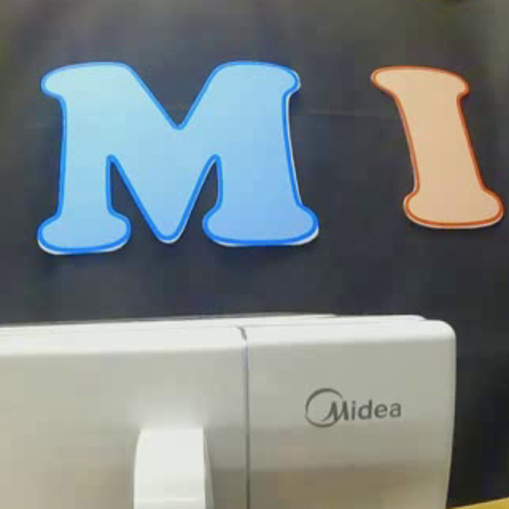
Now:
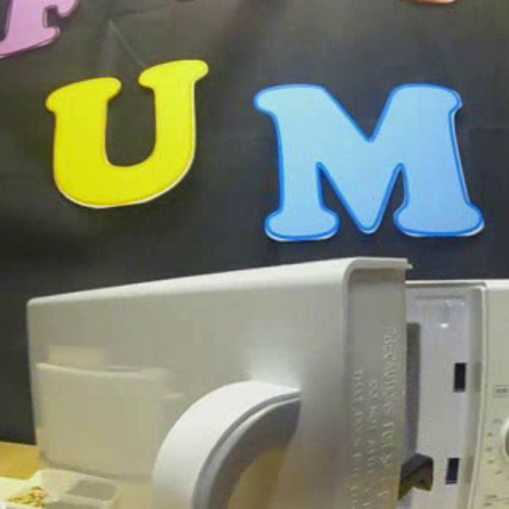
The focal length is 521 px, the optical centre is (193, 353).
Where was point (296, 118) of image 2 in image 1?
[89, 102]
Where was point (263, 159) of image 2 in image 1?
[43, 154]
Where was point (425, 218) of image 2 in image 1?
[242, 223]
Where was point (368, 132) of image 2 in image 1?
[177, 118]
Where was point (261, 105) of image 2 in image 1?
[49, 88]
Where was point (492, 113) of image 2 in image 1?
[338, 98]
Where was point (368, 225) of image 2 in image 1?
[168, 232]
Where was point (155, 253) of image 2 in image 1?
out of view
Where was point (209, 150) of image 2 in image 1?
out of view
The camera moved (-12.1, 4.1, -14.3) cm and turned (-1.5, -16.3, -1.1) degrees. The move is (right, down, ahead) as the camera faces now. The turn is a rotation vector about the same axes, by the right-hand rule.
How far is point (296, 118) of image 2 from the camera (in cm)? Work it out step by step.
Match in image 1: (89, 102)
Lens distortion: too large to triangulate
Depth ≈ 75.0 cm
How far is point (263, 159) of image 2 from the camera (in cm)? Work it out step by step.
Match in image 1: (43, 154)
Lens distortion: too large to triangulate
Depth ≈ 76.5 cm
